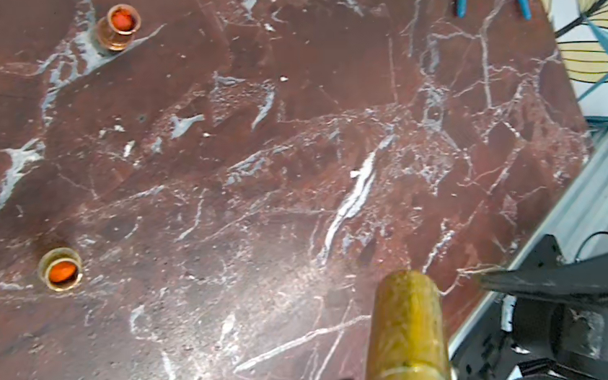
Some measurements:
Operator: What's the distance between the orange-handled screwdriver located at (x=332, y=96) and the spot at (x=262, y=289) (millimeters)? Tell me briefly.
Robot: I can't find the orange-handled screwdriver in this picture.
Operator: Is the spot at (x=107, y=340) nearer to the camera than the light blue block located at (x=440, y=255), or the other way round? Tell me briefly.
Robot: There isn't a light blue block in this view.
